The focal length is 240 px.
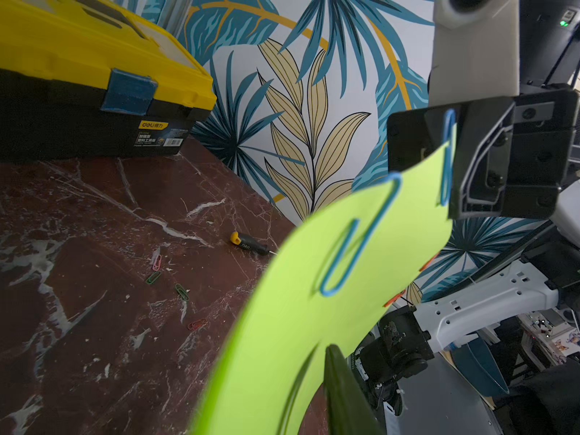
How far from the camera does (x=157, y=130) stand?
0.46m

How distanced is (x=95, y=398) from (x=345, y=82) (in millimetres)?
653

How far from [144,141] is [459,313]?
610mm

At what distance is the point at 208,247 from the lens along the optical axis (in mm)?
443

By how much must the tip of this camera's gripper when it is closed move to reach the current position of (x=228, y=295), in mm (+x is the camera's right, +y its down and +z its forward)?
(-103, 69, 307)

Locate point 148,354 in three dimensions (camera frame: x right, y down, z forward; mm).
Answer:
(-158, 144, 281)

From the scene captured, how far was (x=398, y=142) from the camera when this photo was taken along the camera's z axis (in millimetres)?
178

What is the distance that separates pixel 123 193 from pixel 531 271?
0.65m

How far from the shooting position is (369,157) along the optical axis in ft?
2.06

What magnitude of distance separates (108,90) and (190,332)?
31.4cm

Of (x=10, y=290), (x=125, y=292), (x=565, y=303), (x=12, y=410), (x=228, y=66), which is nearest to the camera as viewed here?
(x=12, y=410)

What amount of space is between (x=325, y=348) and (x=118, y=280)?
31.5 centimetres

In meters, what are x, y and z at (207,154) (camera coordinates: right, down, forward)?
(-0.216, -0.156, 0.650)

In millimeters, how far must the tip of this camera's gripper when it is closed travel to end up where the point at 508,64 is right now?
182

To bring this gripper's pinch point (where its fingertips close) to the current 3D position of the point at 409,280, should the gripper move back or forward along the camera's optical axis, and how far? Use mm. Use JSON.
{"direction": "forward", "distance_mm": 43}

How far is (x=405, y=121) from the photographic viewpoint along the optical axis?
6.53 inches

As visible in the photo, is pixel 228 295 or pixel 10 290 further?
pixel 228 295

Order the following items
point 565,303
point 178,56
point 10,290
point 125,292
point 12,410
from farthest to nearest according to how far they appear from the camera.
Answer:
point 178,56, point 565,303, point 125,292, point 10,290, point 12,410

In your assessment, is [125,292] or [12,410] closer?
[12,410]

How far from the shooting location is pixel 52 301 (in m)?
0.26

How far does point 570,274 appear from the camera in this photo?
0.33 m

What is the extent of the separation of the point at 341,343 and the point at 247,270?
1.207 ft

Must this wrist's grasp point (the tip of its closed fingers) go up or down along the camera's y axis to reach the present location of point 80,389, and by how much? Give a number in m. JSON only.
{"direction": "down", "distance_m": 0.098}

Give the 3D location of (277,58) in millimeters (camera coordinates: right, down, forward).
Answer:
(-30, -359, 589)

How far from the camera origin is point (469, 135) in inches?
4.82

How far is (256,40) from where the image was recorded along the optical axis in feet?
1.92

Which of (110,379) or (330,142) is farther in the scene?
(330,142)
